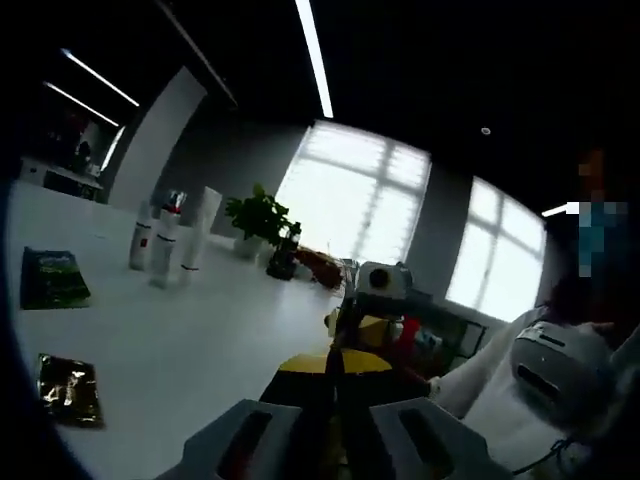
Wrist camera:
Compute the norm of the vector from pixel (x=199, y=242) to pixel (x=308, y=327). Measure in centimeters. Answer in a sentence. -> The distance is about 27.2 cm.
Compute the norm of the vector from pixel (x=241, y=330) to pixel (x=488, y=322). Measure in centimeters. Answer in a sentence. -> The distance is about 298.0 cm.
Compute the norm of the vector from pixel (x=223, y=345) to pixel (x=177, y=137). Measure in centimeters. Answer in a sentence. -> The distance is about 314.4 cm.
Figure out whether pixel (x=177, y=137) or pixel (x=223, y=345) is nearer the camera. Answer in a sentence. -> The closer one is pixel (x=223, y=345).
